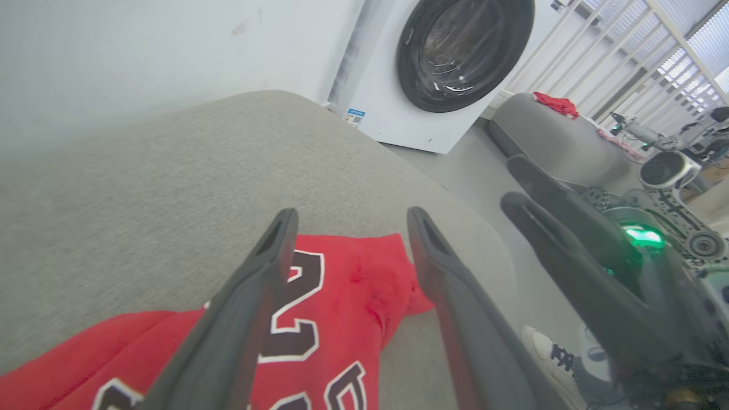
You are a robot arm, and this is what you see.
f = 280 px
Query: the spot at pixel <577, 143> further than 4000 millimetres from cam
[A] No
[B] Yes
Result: [A]
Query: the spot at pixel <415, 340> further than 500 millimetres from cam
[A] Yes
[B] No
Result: [B]
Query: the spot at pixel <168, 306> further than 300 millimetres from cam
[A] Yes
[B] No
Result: [B]
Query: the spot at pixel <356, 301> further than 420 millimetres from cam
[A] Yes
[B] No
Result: [B]
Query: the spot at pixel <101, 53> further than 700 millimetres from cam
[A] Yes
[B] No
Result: [B]
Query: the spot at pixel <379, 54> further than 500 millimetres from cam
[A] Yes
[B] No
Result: [A]
